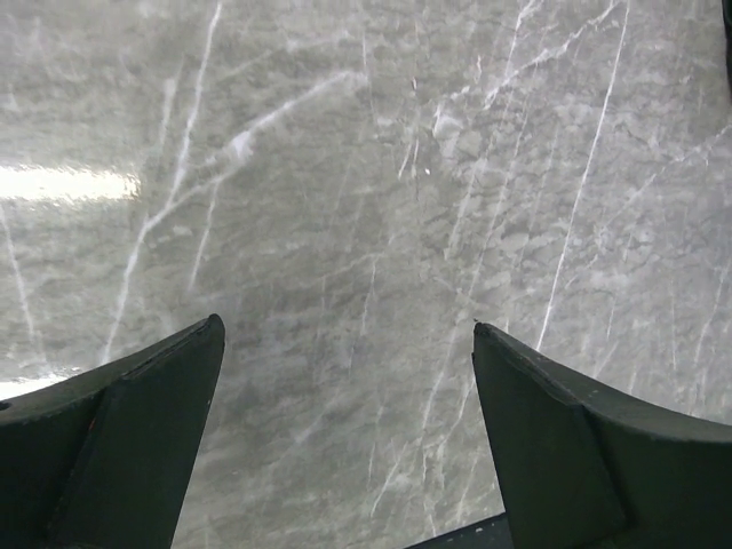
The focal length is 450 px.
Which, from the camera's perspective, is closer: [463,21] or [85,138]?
[85,138]

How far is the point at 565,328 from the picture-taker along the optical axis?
1.178 ft

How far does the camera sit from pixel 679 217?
0.42 m

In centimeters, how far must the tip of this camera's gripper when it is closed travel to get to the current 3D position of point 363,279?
13.1

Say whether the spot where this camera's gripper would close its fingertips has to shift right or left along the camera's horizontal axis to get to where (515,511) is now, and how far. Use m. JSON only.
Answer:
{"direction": "right", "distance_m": 0.043}

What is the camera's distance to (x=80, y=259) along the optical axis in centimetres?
21.4

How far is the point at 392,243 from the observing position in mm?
287

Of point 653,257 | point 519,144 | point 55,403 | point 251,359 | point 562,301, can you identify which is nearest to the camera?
point 55,403

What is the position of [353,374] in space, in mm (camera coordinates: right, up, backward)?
(-6, -61, -280)

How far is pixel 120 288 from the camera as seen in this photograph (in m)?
0.22

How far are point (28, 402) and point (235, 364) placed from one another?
0.559ft

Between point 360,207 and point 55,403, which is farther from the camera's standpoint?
point 360,207

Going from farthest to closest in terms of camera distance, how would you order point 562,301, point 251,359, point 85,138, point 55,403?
point 562,301, point 251,359, point 85,138, point 55,403

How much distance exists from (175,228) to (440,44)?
0.21 m

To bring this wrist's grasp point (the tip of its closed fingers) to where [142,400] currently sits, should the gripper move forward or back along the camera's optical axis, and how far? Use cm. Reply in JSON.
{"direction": "back", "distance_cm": 5.2}

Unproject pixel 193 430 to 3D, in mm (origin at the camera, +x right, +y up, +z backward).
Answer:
(-48, -43, -126)

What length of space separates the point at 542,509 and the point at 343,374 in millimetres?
191

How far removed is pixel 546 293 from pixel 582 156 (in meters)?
0.12

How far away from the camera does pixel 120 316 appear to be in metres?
0.22

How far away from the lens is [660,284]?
41.1 cm

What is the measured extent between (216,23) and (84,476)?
0.765 ft

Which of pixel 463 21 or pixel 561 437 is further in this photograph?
pixel 463 21

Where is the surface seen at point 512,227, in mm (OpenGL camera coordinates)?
(110, 37, -330)

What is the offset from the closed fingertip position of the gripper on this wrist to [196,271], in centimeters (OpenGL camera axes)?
(-8.3, 2.1, -8.7)

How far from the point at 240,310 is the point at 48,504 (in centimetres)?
18.0

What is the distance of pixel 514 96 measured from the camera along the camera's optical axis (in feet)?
1.07

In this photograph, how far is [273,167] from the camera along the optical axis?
25.2 centimetres
